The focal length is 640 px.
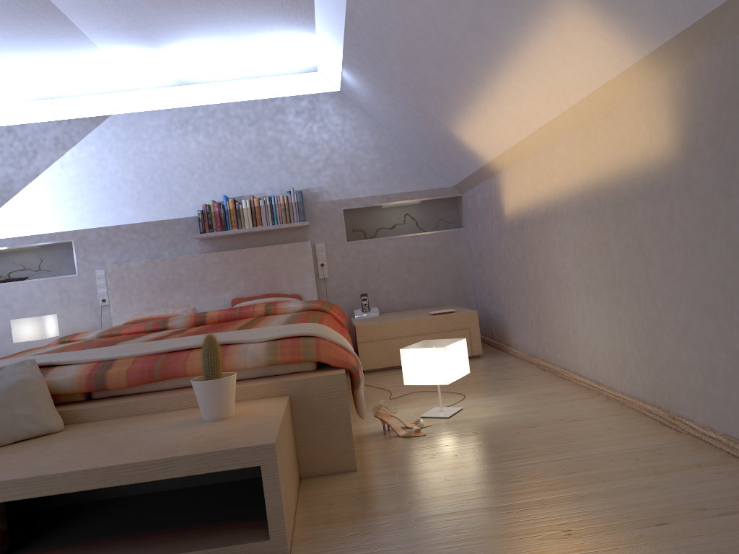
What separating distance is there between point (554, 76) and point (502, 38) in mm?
271

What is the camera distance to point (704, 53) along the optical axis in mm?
1924

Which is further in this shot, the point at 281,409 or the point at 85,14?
the point at 85,14

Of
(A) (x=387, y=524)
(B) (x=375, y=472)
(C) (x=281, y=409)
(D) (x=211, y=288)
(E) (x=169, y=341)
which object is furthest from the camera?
(D) (x=211, y=288)

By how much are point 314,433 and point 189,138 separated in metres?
3.62

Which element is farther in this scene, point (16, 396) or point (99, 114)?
point (99, 114)

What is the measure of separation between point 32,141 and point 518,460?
470 centimetres

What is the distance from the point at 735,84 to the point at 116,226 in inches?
181

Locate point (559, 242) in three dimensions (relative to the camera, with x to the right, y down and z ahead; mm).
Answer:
(980, -180, 3300)

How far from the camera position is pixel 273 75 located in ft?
17.2

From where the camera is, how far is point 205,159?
525 cm

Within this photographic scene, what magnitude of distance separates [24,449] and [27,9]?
2.74 m

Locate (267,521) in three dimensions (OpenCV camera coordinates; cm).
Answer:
(-29, 68, 179)

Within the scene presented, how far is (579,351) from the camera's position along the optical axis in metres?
3.22

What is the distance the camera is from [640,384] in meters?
2.60

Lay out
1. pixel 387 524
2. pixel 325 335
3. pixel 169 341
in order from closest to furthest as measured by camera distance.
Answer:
pixel 387 524 < pixel 325 335 < pixel 169 341

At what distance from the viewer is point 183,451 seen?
5.52 ft

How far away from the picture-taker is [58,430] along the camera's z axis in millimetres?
2129

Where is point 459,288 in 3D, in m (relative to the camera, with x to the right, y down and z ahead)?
(0.76, 0.09, 5.40)

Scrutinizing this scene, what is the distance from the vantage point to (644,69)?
2.20 m

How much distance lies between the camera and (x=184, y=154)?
5236 mm

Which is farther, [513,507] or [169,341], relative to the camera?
[169,341]

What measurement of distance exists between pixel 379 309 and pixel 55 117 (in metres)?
3.05
